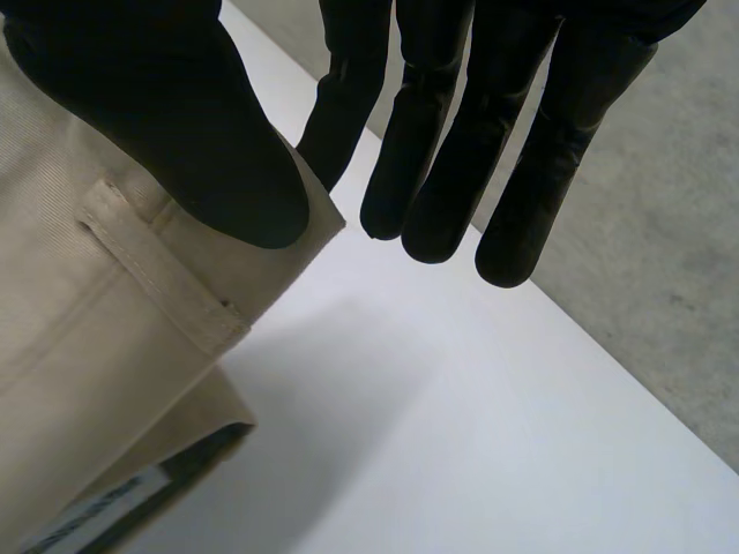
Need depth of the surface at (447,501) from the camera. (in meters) 0.346 m
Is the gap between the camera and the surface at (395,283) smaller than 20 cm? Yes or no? No
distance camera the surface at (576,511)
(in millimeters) 396 mm
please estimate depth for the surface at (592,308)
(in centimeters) 60.2 cm
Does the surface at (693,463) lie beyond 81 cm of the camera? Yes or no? No
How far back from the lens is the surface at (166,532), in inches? 10.1 in
